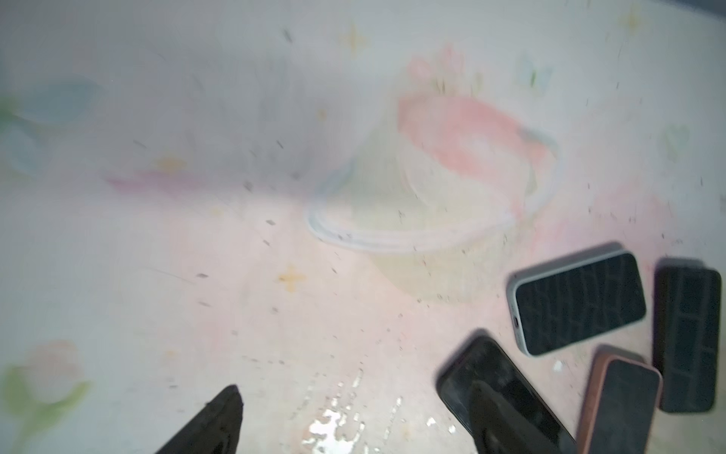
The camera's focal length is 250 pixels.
- left or right from the fingertips to the phone at (578, 297): right
- the phone at (578, 297) approach-axis distance ahead of gripper: 143mm
